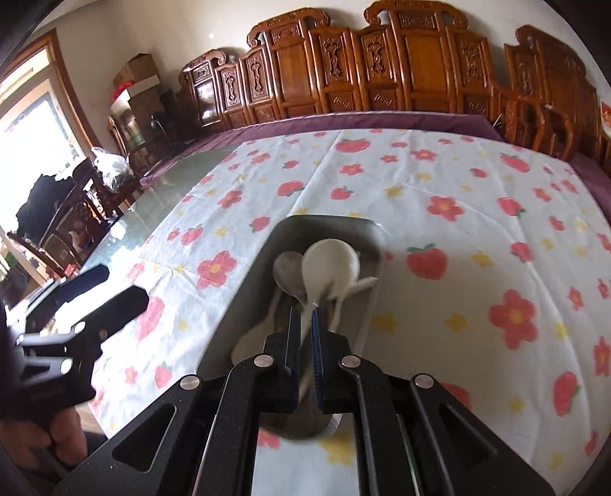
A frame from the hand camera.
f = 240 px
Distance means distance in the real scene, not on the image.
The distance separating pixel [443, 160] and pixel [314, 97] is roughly 38.6 inches.
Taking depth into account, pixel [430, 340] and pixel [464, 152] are 16.0 inches apart.
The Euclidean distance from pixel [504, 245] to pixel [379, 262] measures 6.9 inches.
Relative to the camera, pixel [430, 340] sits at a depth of 7.2 inches.
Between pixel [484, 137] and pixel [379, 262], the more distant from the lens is pixel [484, 137].
